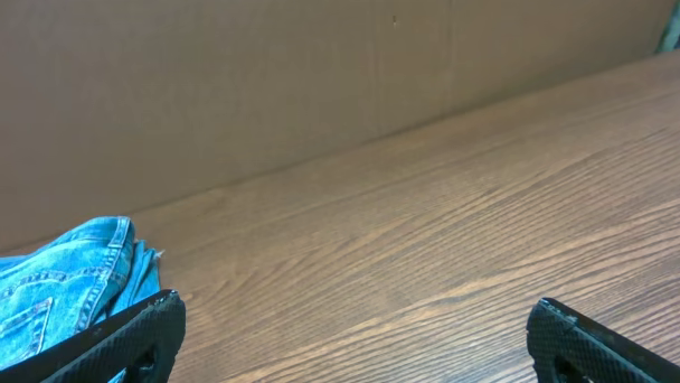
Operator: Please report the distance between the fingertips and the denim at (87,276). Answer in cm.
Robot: Roughly 36.0 cm.
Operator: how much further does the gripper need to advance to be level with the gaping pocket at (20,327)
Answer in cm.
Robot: Roughly 15.4 cm.
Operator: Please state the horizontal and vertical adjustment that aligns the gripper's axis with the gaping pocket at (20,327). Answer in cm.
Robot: 29.3 cm left and 17.9 cm down.
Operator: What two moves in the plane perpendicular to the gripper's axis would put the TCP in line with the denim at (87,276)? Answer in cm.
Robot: 25.7 cm left and 15.8 cm down.
